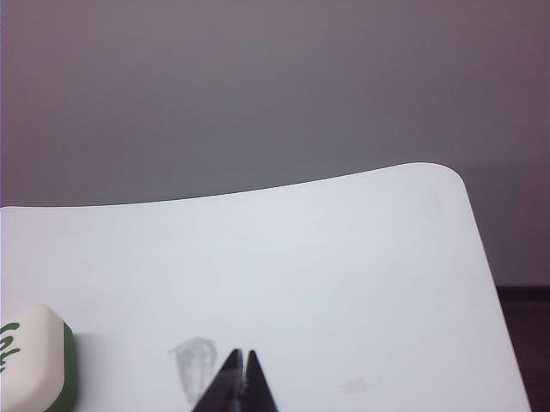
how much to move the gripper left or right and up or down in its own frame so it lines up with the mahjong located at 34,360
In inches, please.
7 left / 7 down
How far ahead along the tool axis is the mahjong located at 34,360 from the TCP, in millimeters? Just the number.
125
